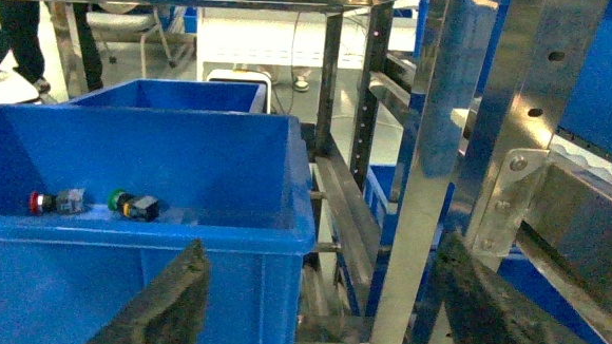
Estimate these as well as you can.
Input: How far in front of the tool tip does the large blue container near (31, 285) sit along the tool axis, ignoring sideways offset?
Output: Close to 17.8 cm.
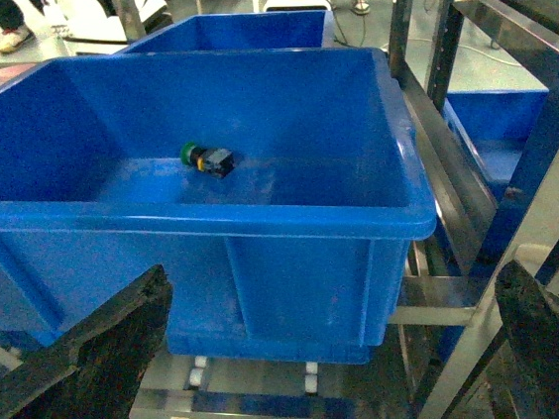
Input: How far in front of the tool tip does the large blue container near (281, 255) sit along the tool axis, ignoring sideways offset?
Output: Close to 14.3 cm.
